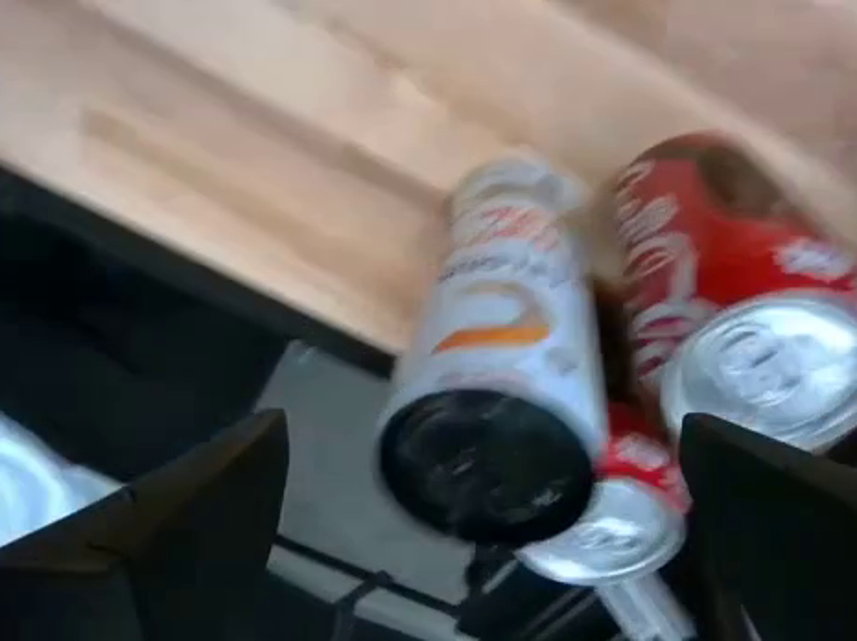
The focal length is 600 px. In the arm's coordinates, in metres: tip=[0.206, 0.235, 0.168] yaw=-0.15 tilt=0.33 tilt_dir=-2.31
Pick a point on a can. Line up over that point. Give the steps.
Can: at (494, 413)
Spot straight below the gripper: (549, 128)
Gap right in the image ~ -0.003 m
Gap up in the image ~ -0.018 m
Image right, in the arm's axes = (cos(yaw), sin(yaw)) = (cos(-0.15), sin(-0.15)) = (0.989, -0.149)
Image up, in the arm's axes = (-sin(yaw), cos(yaw)) = (0.149, 0.989)
Move = gap right * image right + gap up * image up = -0.003 * (0.989, -0.149) + (-0.018) * (0.149, 0.989) = (-0.006, -0.017) m
New position = tip + move = (0.206, 0.235) + (-0.006, -0.017) = (0.200, 0.218) m
Length of the move = sqrt((-0.006)**2 + (-0.017)**2) = 0.018 m
Lined up before moving (within 0.02 m)? 0.018 < 0.02, so yes
